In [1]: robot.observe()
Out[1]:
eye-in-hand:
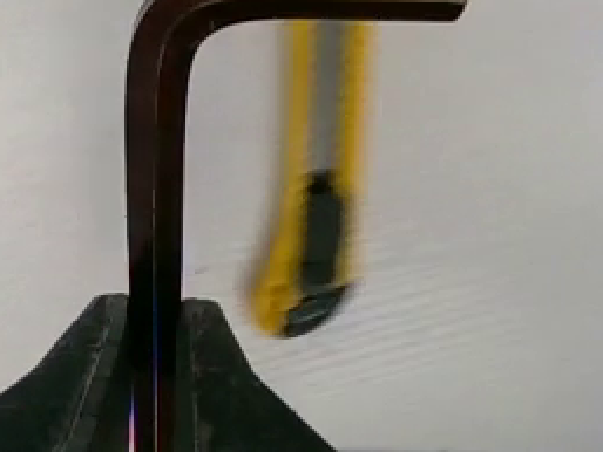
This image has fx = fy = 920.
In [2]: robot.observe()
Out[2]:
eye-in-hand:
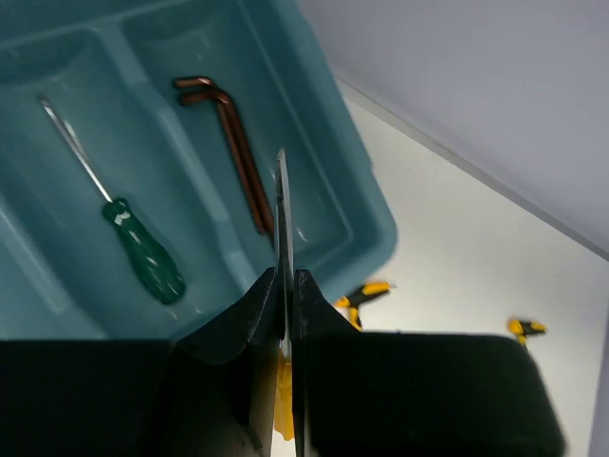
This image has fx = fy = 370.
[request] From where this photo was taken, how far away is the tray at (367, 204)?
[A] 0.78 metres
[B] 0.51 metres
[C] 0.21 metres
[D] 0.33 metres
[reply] D
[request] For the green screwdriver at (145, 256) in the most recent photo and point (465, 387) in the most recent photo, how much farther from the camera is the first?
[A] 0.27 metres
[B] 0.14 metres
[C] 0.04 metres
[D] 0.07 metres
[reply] A
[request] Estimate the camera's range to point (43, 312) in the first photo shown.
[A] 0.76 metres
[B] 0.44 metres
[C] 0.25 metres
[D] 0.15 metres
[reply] C
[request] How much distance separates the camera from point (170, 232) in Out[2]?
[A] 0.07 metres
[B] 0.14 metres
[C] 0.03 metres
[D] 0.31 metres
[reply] D
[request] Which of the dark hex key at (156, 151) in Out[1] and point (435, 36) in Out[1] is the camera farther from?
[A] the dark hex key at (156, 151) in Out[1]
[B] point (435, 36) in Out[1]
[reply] B
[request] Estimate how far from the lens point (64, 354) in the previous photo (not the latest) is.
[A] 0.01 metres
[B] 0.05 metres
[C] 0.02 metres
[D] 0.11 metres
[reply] D
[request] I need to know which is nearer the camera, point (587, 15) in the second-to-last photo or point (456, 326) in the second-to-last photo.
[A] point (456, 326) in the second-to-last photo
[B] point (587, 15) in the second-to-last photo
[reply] B
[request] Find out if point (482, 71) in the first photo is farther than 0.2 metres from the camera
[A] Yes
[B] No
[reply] A
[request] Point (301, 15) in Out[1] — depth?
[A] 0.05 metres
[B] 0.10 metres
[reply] B
